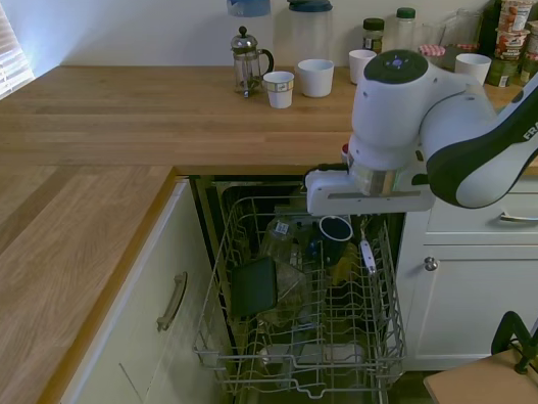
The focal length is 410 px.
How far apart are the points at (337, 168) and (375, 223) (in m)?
0.144
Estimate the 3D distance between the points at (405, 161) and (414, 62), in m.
0.130
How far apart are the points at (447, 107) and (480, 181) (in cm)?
10.0
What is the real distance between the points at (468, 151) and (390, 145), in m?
0.103
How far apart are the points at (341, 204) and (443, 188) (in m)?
0.196
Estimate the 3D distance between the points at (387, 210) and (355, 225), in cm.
6.5
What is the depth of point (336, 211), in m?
0.629
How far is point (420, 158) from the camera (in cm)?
57.6
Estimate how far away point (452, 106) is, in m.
0.470
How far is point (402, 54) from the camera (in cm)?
46.8
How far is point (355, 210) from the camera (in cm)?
63.1
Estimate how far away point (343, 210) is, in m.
0.628
